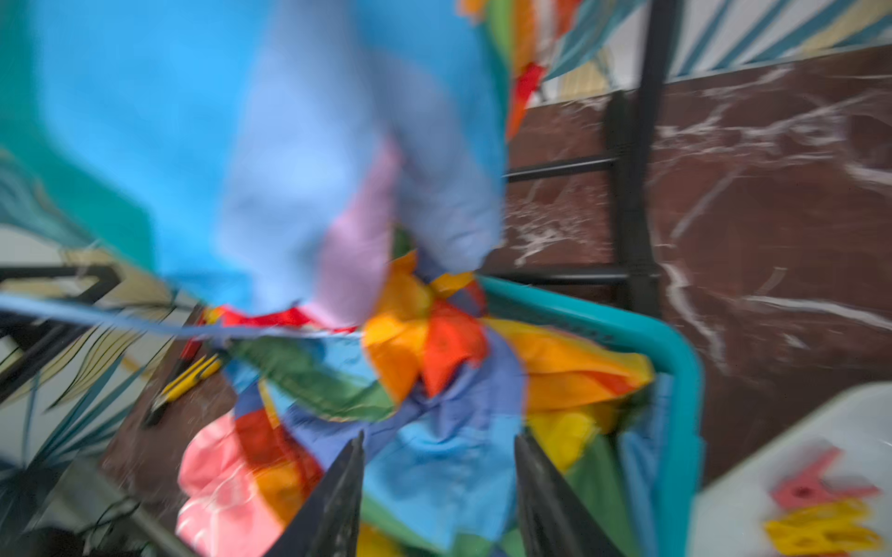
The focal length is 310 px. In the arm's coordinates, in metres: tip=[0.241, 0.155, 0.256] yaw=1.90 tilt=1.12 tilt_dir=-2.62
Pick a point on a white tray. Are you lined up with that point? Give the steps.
White tray: at (796, 434)
Spot straight below the gripper: (501, 479)
Gap right in the image ≈ 0.172 m
Gap up in the image ≈ 0.027 m
Image right, in the arm's axes = (cos(yaw), sin(yaw)) = (cos(1.90), sin(1.90)) = (-0.323, 0.946)
Image up, in the arm's axes = (-sin(yaw), cos(yaw)) = (-0.946, -0.323)
Move = gap right × image right + gap up × image up = 0.172 × (-0.323, 0.946) + 0.027 × (-0.946, -0.323) = (-0.081, 0.154) m
New position = tip + move = (0.241, 0.155) + (-0.081, 0.154) = (0.160, 0.309) m
Length of the move = √((-0.081)² + 0.154²) = 0.174 m
Lined up (within 0.02 m)? 0.174 ≥ 0.02, so no
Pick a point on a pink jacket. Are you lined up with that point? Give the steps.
Pink jacket: at (212, 463)
Spot straight below the gripper: (501, 479)
Gap right in the image ≈ -0.227 m
Gap up in the image ≈ 0.013 m
Image right, in the arm's axes = (cos(yaw), sin(yaw)) = (cos(1.90), sin(1.90)) = (-0.323, 0.946)
Image up, in the arm's axes = (-sin(yaw), cos(yaw)) = (-0.946, -0.323)
Move = gap right × image right + gap up × image up = -0.227 × (-0.323, 0.946) + 0.013 × (-0.946, -0.323) = (0.061, -0.219) m
New position = tip + move = (0.241, 0.155) + (0.061, -0.219) = (0.302, -0.064) m
Length of the move = √(0.061² + (-0.219)²) = 0.227 m
Lined up (within 0.02 m)? 0.227 ≥ 0.02, so no
